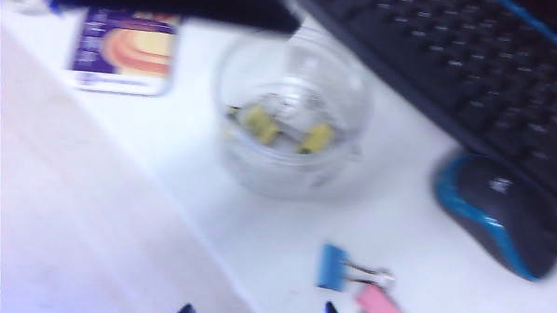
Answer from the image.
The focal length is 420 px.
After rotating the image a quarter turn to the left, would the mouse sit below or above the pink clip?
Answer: above
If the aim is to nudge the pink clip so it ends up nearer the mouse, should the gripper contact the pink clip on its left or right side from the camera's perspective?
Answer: left
